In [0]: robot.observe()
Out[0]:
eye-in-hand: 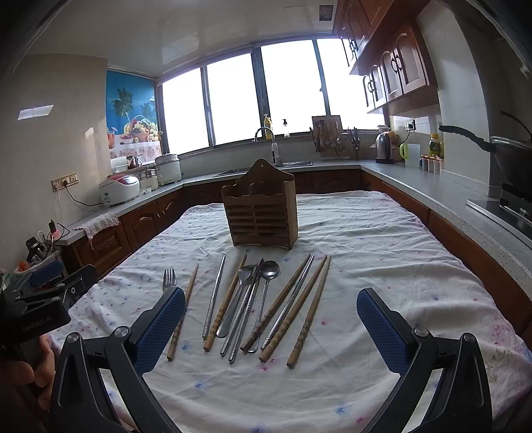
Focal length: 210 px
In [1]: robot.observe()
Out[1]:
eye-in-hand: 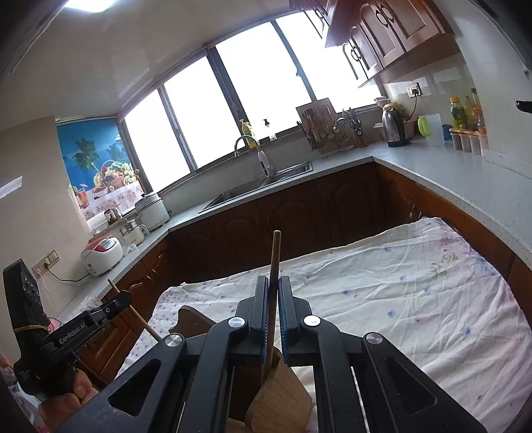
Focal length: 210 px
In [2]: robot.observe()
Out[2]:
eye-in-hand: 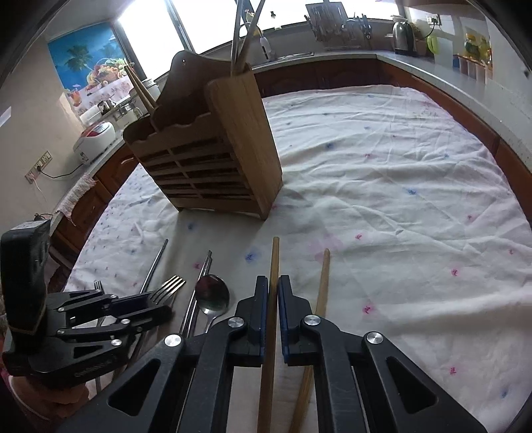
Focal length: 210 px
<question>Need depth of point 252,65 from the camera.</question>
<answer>1.211 metres</answer>
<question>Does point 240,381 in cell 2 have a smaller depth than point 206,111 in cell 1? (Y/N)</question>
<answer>Y</answer>
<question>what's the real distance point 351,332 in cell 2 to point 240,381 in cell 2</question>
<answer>0.087 metres</answer>
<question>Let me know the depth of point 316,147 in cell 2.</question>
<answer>0.263 metres</answer>
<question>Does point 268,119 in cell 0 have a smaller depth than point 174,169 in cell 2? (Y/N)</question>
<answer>N</answer>
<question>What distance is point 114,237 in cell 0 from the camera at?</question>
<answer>0.937 metres</answer>
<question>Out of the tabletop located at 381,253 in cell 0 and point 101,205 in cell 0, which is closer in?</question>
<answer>the tabletop located at 381,253 in cell 0</answer>
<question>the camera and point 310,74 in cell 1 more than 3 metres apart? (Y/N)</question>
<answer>N</answer>
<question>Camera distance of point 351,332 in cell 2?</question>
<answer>0.120 metres</answer>
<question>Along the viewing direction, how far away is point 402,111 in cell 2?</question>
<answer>0.275 metres</answer>
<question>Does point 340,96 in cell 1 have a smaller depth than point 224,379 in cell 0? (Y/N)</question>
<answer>N</answer>
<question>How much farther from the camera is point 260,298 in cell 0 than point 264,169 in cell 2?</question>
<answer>0.104 metres</answer>
